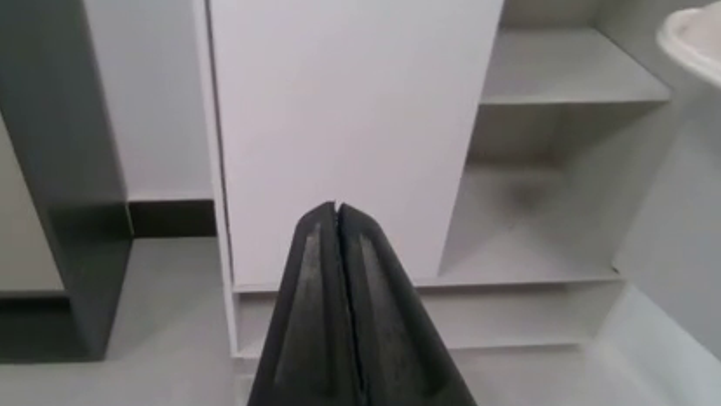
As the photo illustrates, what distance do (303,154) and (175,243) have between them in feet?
1.383

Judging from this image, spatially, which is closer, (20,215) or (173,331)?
(20,215)

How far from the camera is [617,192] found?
2.326 feet

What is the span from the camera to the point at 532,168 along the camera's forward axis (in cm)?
85.2

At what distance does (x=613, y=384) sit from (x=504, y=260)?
0.734ft

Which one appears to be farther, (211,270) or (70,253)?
(211,270)

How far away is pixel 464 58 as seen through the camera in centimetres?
52.3

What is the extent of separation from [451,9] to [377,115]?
10.9 cm

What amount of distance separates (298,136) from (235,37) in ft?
0.356

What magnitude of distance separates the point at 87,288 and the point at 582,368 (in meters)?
0.639

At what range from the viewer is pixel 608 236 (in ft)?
2.363

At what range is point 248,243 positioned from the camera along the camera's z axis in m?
0.603

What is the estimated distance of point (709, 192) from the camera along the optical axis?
606 mm

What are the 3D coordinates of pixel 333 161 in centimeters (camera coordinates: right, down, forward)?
(-2.8, -4.0, 56.0)

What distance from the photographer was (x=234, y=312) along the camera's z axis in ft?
2.150

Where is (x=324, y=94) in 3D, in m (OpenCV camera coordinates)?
(-0.034, -0.096, 0.519)

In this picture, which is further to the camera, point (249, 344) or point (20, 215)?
point (249, 344)

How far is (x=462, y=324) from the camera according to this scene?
29.48 inches

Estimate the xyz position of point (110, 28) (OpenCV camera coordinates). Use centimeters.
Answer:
(-31.8, -22.2, 70.4)

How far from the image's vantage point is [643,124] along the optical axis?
66.7 centimetres

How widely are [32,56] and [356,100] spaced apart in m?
0.318
